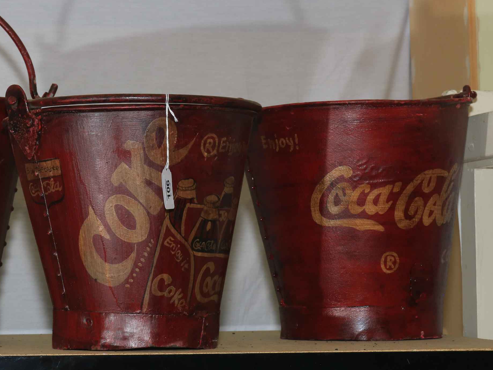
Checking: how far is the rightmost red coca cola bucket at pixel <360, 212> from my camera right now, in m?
Roughly 1.49 m from the viewpoint.
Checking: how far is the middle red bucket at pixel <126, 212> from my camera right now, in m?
Roughly 1.39 m from the viewpoint.
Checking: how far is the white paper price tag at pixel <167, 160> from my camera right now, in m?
Roughly 1.38 m from the viewpoint.
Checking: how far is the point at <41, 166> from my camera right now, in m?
Roughly 1.42 m from the viewpoint.
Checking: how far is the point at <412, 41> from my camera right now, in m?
Roughly 1.98 m from the viewpoint.
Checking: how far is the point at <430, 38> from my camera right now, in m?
Roughly 1.91 m from the viewpoint.
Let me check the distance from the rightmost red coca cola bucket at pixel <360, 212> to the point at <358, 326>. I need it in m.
Close to 0.14 m.
